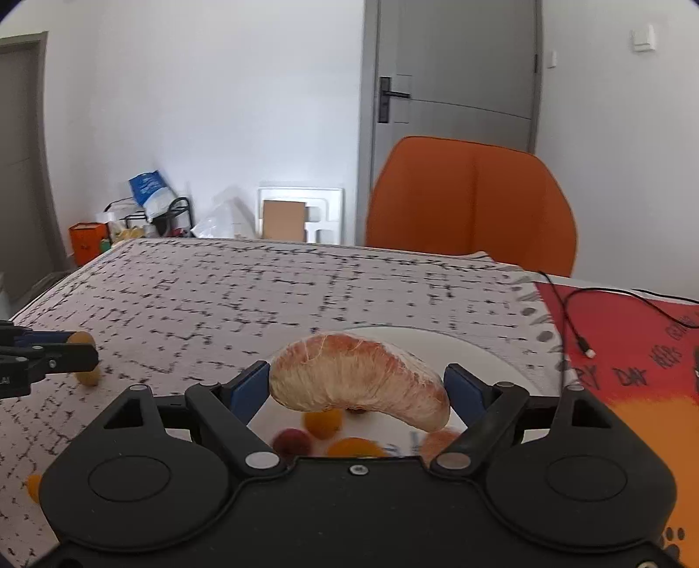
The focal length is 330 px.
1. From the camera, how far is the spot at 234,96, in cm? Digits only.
139.9
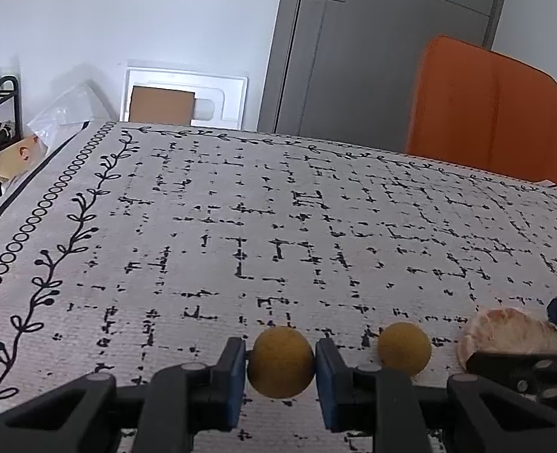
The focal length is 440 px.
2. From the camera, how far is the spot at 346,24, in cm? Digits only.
147.5
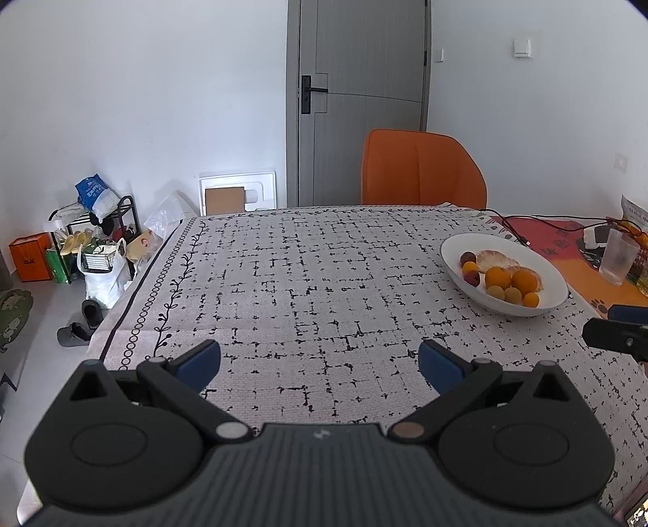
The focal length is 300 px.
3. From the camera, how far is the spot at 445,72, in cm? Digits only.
134.1
